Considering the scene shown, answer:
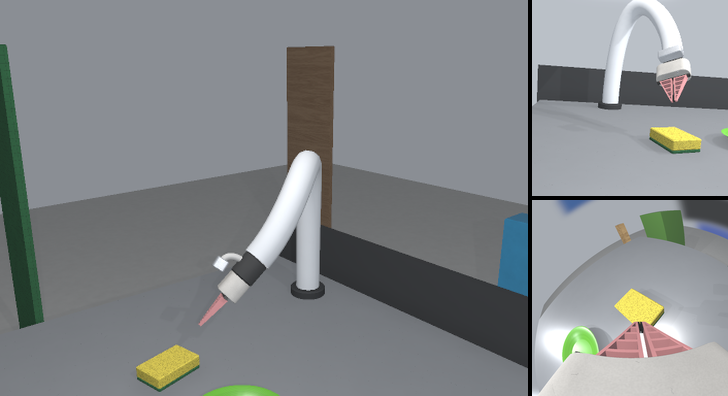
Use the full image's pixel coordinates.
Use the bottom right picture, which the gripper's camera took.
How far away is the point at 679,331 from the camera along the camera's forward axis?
15.7 centimetres

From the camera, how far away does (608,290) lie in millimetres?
320

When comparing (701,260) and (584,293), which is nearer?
(701,260)

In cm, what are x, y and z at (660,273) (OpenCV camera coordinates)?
(10.0, -8.0, 27.1)

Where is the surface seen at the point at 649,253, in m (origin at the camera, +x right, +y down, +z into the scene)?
(0.091, -0.214, 0.375)

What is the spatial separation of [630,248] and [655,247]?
6.73 inches

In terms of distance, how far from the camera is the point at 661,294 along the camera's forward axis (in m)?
0.226

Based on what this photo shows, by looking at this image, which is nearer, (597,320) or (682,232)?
(597,320)

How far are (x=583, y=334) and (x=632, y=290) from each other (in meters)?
0.200

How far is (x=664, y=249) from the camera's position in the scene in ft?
1.167

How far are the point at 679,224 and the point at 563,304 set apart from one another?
1.477 metres

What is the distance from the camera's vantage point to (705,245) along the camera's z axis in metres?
1.426

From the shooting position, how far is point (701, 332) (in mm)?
133

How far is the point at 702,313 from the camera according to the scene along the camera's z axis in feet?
0.502

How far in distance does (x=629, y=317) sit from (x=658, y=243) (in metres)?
0.441

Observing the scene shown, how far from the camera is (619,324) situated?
222 mm

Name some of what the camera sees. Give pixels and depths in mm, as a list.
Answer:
- plate (579,342): 224 mm
- sponge (639,308): 194 mm

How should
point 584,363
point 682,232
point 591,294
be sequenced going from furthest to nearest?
point 682,232 > point 591,294 > point 584,363
